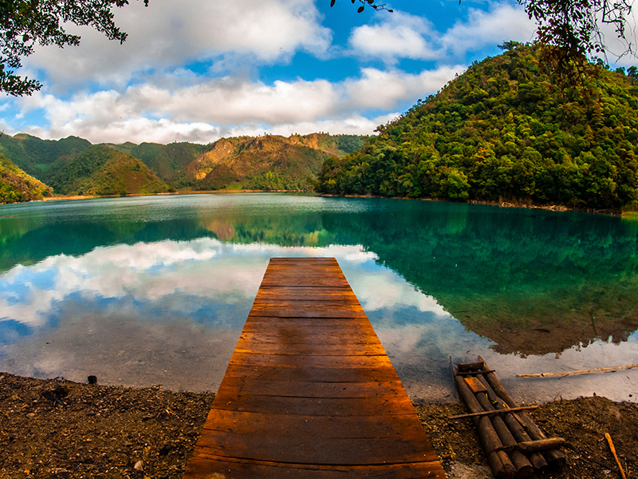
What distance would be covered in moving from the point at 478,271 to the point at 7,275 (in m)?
20.2

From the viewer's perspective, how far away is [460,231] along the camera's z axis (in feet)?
101

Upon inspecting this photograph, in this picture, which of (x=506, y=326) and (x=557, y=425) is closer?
(x=557, y=425)

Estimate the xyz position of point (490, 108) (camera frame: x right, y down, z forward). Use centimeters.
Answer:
(3326, -2593, 8318)

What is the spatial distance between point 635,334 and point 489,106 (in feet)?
275

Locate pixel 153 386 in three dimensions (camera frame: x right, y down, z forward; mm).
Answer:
(-2817, 2500, 6157)

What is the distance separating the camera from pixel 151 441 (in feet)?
14.8

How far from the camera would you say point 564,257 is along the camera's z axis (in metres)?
21.0

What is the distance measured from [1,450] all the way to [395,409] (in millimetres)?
4434

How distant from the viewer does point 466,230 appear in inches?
1252

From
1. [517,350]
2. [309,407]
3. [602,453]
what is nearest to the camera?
[309,407]

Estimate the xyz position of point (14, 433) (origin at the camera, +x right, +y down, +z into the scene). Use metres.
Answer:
(-3.81, 2.44, 4.28)

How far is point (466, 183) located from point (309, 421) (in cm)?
6771

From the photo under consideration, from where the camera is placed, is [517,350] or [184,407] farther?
[517,350]

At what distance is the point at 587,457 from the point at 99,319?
33.1 ft

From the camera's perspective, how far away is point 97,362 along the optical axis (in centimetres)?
704

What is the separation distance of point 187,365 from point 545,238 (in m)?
26.6

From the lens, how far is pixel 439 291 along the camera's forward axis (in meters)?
13.7

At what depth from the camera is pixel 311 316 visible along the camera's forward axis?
231 inches

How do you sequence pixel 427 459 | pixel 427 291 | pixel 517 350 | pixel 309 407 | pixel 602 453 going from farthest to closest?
pixel 427 291 > pixel 517 350 > pixel 602 453 > pixel 309 407 > pixel 427 459

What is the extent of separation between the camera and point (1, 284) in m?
13.2

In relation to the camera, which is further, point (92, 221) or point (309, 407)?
point (92, 221)

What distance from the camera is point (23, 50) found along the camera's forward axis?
785 centimetres
